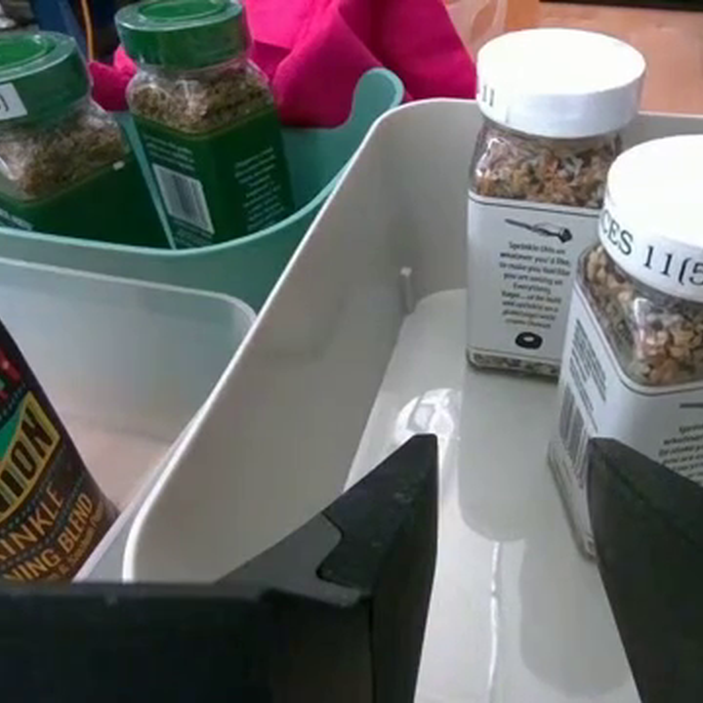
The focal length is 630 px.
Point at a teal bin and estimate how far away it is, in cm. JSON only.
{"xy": [237, 266], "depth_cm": 17.3}
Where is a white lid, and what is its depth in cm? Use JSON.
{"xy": [557, 75], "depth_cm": 16.8}
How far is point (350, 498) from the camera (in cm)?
7.9
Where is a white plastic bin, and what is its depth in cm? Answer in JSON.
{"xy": [127, 342], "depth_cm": 19.5}
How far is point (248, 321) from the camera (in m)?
0.173
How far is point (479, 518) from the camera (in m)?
0.201
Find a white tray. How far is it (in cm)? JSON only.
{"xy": [348, 377], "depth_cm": 20.7}
